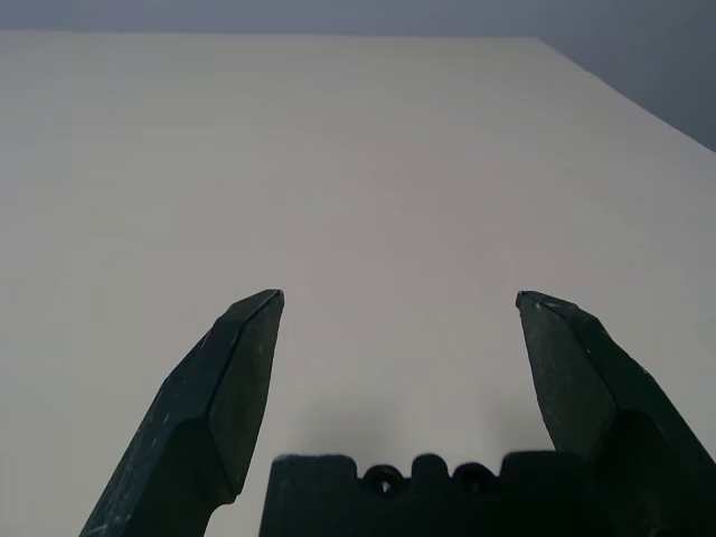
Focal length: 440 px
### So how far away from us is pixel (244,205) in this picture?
31.0cm

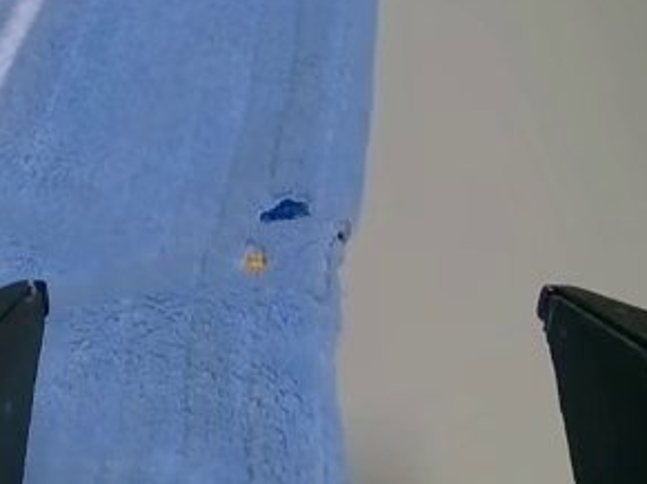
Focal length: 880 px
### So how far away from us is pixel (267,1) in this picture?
25.4cm

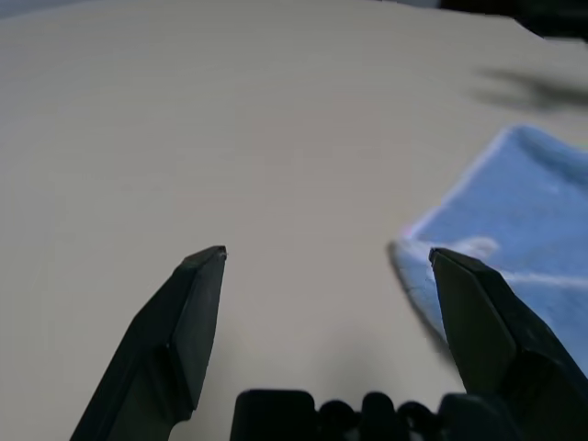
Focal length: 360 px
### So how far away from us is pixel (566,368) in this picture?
6.6cm

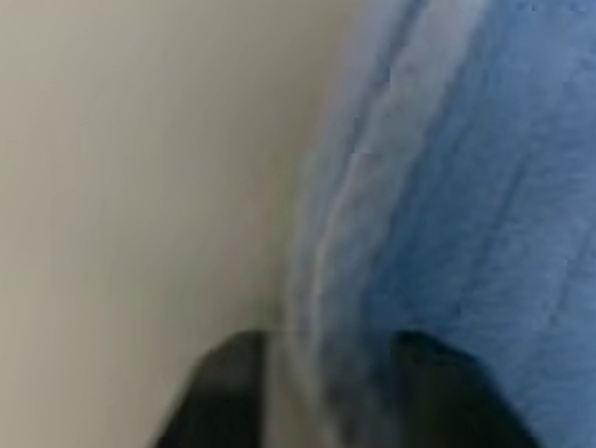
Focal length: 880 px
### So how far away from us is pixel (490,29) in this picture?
12.9cm

